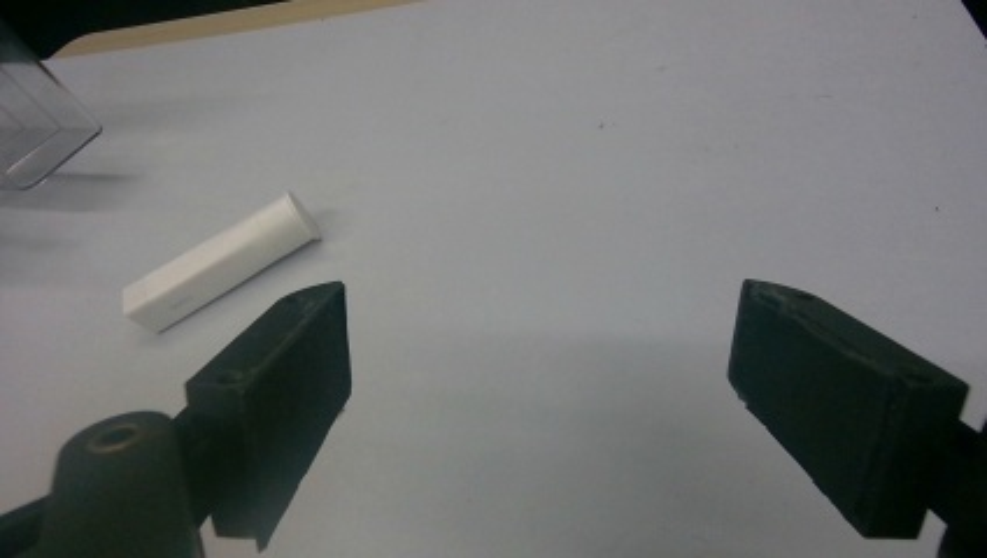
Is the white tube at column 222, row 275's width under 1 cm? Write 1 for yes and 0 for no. 0
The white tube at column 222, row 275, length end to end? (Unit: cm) 9.0
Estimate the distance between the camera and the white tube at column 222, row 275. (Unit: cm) 23.0
